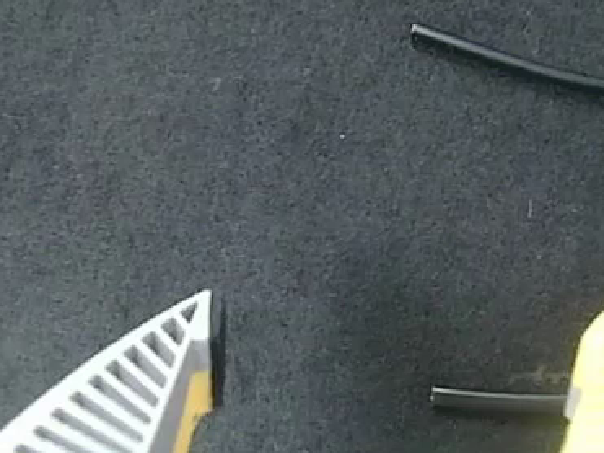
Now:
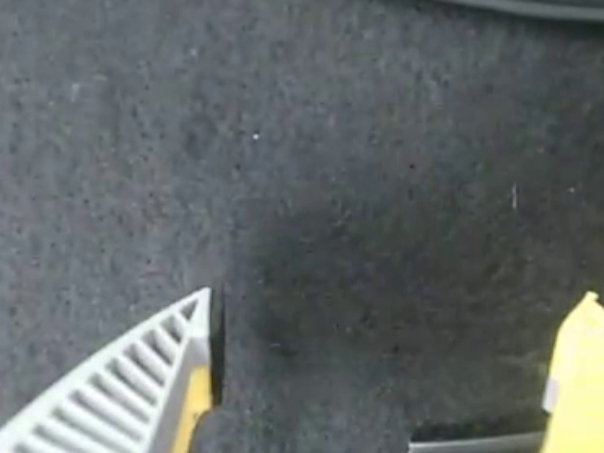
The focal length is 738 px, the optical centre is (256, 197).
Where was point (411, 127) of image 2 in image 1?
[457, 146]
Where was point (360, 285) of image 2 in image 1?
[405, 259]
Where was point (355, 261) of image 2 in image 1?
[404, 239]
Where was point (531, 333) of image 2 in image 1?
[539, 316]
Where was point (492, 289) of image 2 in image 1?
[508, 276]
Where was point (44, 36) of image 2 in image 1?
[203, 46]
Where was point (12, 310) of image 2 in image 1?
[132, 238]
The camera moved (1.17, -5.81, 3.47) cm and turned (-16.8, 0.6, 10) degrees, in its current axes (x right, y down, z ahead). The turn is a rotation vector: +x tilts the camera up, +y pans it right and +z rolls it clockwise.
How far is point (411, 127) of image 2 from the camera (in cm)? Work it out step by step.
Same point in image 1: (457, 146)
Lens distortion: small
Without the rotation = (457, 146) rotated by (16.8, -0.6, -10) degrees = (431, -118)
Disparity in y = -118 − 127 = -245 px
Pixels from centre = -118 − 197 = -315 px
Depth = (focal length × move down − pixels from centre × move ahead) / disparity = (738 × (-5.81) − (-315) × 3.47) / (-245) = (-4287.78 − (-1093.05)) / (-245) = -3194.73 / (-245) = 13.0 cm
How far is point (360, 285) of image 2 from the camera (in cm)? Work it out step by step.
Same point in image 1: (405, 259)
Lens distortion: small
Without the rotation = (405, 259) rotated by (16.8, -0.6, -10) degrees = (390, 14)
Disparity in y = 14 − 285 = -271 px
Pixels from centre = 14 − 197 = -183 px
Depth = (focal length × move down − pixels from centre × move ahead) / disparity = (738 × (-5.81) − (-183) × 3.47) / (-271) = (-4287.78 − (-635.01)) / (-271) = -3652.77 / (-271) = 13.5 cm
